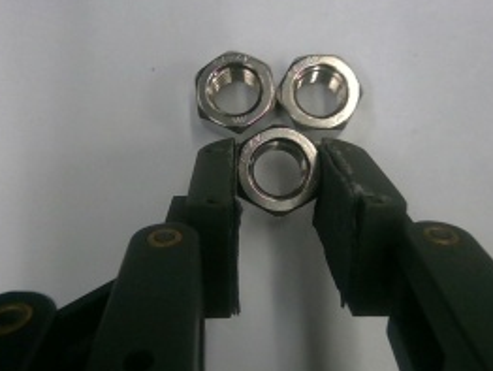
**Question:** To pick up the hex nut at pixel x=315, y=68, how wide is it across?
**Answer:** Approx. 0.021 meters.

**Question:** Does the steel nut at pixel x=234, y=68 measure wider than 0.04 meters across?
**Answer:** No.

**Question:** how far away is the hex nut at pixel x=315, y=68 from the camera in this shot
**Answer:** Approx. 0.109 meters.

